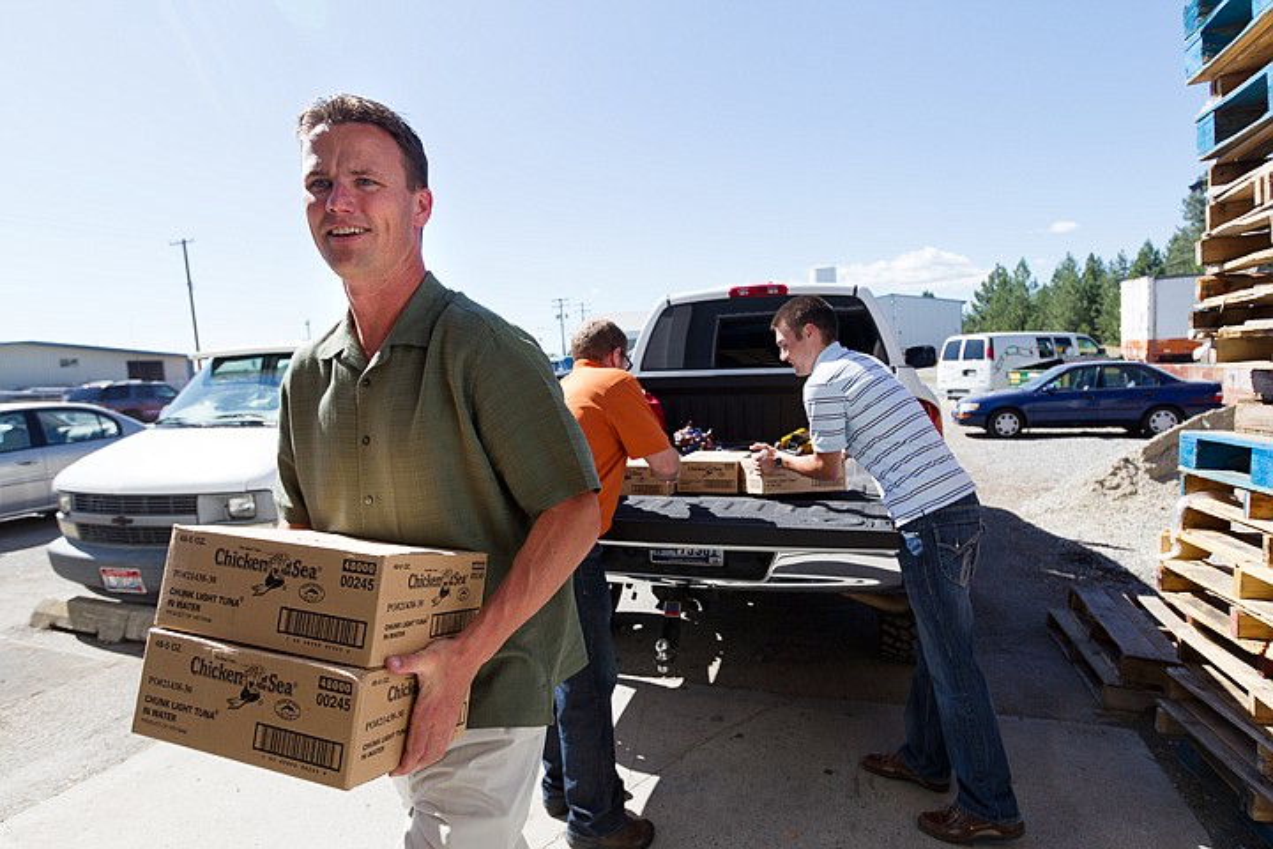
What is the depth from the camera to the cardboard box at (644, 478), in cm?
397.7
